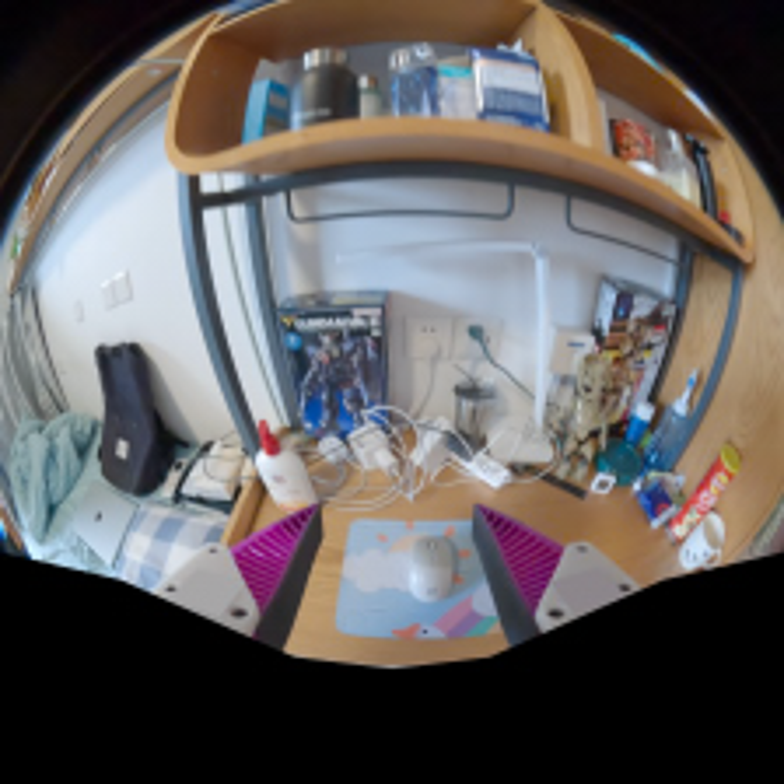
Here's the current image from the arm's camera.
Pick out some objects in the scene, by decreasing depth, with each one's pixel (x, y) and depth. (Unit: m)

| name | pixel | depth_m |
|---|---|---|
| white power strip | [481, 467] | 0.526 |
| Gundam model box | [334, 341] | 0.516 |
| beige robot figure | [596, 400] | 0.493 |
| white bottle with red cap | [285, 477] | 0.440 |
| white computer mouse | [432, 558] | 0.391 |
| blue mouse pad | [372, 586] | 0.390 |

